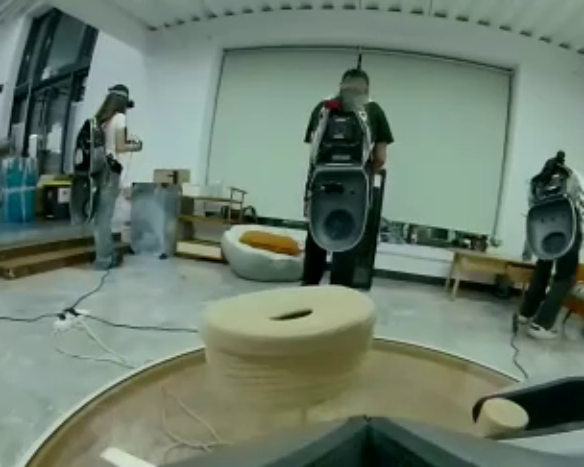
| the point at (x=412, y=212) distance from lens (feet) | 11 |
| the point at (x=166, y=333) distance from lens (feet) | 5 |
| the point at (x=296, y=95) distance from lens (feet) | 12 |
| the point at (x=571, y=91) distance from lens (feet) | 7 |
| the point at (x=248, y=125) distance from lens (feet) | 13 |
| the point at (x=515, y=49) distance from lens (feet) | 8 |
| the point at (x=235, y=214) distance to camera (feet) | 12 |
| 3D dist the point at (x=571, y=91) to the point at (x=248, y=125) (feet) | 13 |
